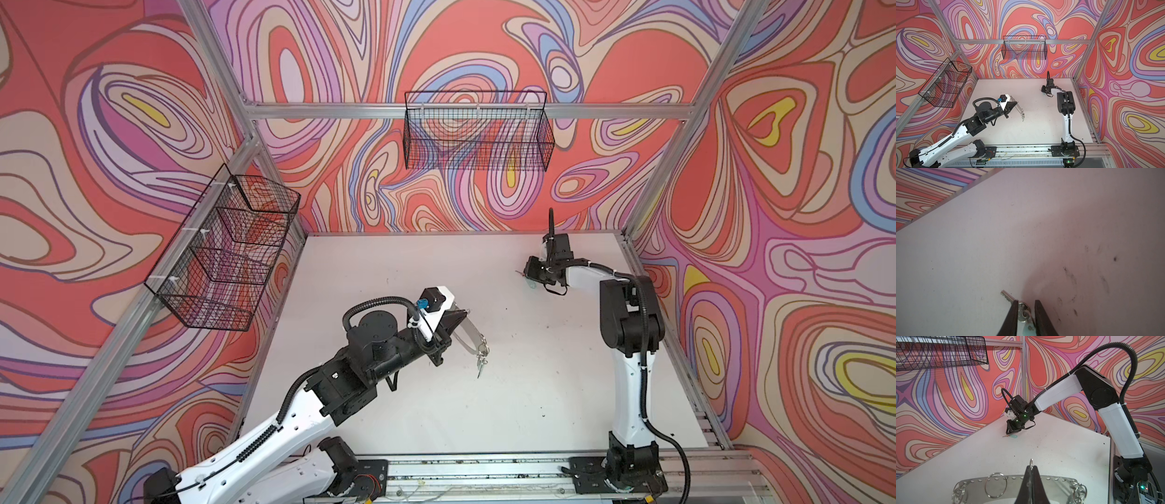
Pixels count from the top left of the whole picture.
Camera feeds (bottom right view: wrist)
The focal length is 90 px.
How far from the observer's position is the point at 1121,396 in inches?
10.44

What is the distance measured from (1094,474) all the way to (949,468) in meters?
0.640

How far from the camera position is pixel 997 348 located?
0.603m

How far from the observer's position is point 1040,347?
0.658 m

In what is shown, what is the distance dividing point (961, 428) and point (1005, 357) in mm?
526

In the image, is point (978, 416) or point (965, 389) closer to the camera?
point (965, 389)

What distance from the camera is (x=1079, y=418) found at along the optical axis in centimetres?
70.7

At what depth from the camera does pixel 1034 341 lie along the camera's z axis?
0.671m

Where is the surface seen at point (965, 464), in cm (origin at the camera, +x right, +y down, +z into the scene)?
(-30.8, 19.9, 43.6)

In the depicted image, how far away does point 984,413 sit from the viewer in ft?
2.178

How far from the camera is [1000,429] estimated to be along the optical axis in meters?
0.629

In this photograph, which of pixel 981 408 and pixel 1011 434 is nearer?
pixel 1011 434

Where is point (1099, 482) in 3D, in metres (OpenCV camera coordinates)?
(0.272, 0.241, 0.375)

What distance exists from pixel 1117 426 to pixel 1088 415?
15.74 inches

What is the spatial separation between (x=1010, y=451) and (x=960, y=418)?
0.350 meters

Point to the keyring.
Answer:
[1080, 493]

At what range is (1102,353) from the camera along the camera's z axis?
487 millimetres

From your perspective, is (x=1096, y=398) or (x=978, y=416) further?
(x=978, y=416)
